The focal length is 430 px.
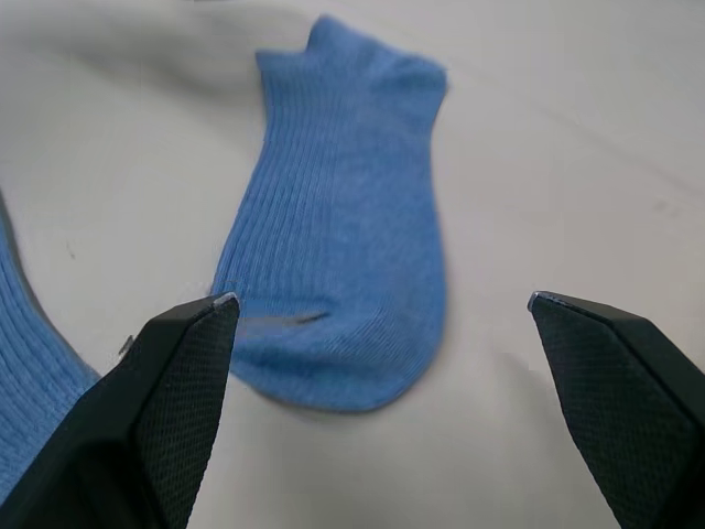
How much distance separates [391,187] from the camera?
0.18m

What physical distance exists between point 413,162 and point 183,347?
0.15 m

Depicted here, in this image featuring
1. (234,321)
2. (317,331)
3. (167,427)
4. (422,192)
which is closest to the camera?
(167,427)

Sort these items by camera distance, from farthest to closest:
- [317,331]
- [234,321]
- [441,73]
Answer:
1. [441,73]
2. [317,331]
3. [234,321]

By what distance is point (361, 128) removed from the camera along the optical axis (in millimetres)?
204

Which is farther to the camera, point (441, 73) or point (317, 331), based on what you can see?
point (441, 73)

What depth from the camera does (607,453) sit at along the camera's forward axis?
0.07m

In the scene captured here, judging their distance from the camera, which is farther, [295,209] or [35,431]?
[295,209]

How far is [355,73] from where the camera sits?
0.23 metres

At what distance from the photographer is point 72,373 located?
12.5 centimetres

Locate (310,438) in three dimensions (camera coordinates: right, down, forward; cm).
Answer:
(-1.2, 4.9, 11.9)

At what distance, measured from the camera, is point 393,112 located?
21.2cm

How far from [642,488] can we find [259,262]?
4.83 inches

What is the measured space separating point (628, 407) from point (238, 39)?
247mm

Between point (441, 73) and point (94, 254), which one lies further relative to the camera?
point (441, 73)

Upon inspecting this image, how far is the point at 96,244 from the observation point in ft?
0.52

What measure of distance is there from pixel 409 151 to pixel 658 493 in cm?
16.2

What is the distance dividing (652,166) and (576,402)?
0.579 ft

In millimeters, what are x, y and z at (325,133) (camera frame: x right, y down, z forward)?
(-12, -58, 197)

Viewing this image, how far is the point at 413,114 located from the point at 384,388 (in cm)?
14.0

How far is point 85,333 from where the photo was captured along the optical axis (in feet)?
0.45

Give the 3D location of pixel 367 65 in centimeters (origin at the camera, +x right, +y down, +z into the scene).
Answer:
(0.8, -10.6, 23.1)

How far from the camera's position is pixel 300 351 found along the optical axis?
0.14 m
